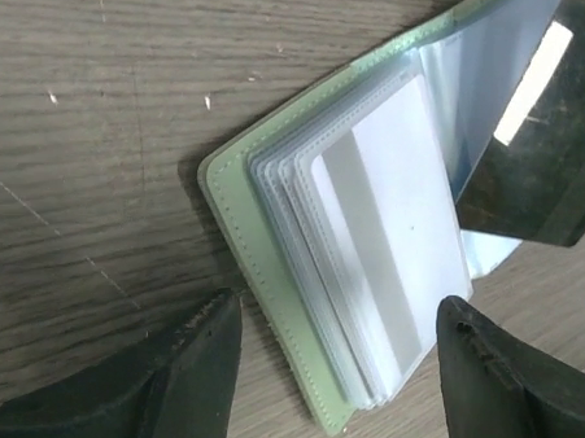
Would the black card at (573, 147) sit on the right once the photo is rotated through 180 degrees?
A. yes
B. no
B.
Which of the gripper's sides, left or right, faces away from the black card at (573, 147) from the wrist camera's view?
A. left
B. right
A.
